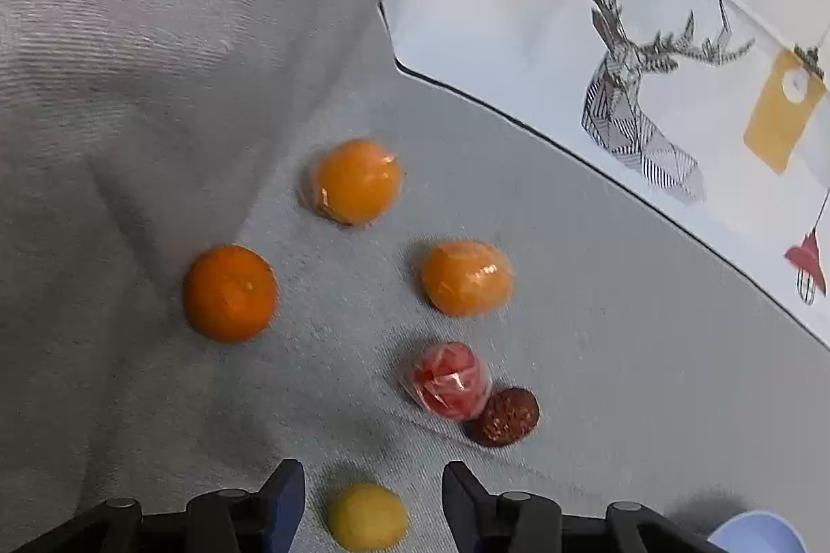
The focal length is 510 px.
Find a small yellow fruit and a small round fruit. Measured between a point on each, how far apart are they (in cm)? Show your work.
Small yellow fruit: at (370, 519), depth ≈ 17.4 cm
Small round fruit: at (229, 289), depth ≈ 18.3 cm
Gap across the image ≈ 9.8 cm
Depth gap = 18.3 - 17.4 = 0.9 cm
Total distance = √(gap across the image² + depth gap²) = √(9.8² + 0.9²) = 9.8 cm
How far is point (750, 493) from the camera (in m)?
0.26
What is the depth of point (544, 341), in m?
0.24
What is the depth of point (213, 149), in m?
0.16
